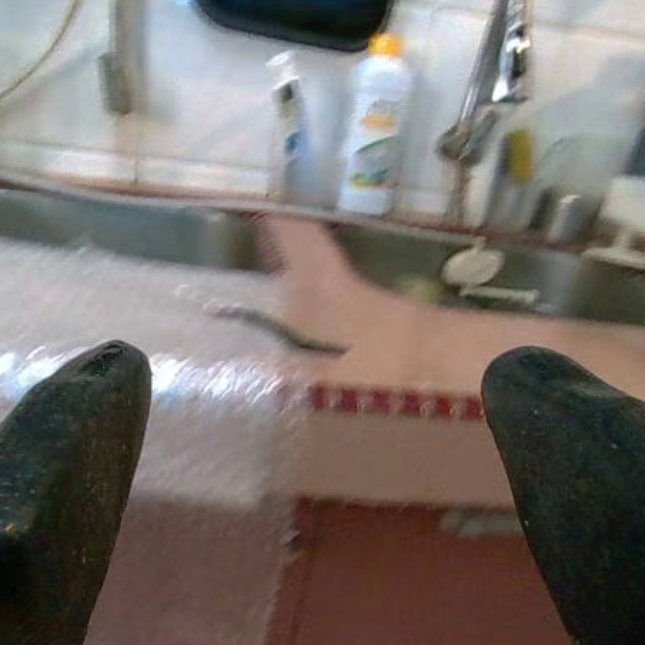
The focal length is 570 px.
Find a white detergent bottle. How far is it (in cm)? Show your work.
Location: (381, 77)
Opposite edges: (362, 213), (390, 34)
Size in pixels = sqrt((390 - 362)^2 + (213 - 34)^2) = 181 px
Physical size ≈ 23.1 cm
Depth = focal length * physical size / size in pixels = 570 * 23.1 / 181 = 72.7 cm
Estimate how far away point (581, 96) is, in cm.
82.8
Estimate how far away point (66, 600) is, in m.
0.067
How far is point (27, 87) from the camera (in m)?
0.774
